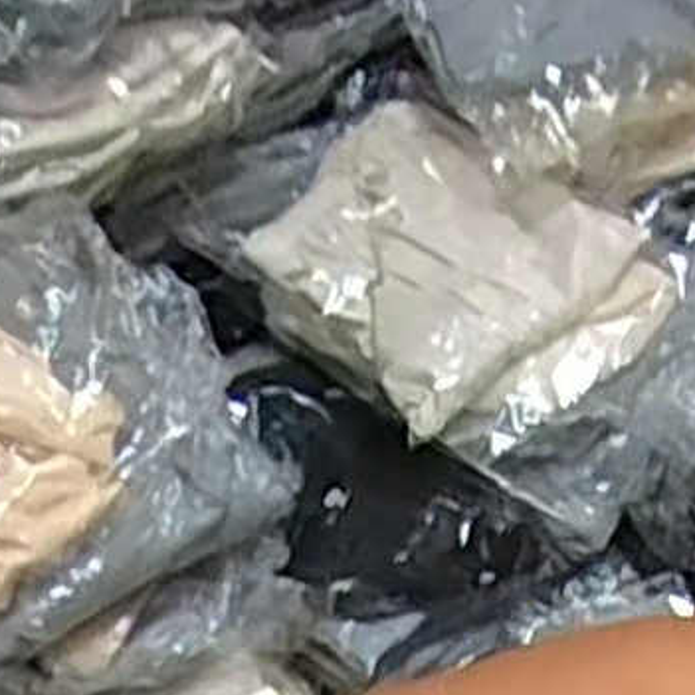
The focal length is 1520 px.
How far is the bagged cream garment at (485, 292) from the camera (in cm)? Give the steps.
Edge pixels: (334, 141), (614, 374)
Real size: about 24.1 cm
Apparent size = sqrt((614 - 334)^2 + (374 - 141)^2) = 364 px
Depth = focal length * real size / apparent size = 1520 * 24.1 / 364 = 100.6 cm
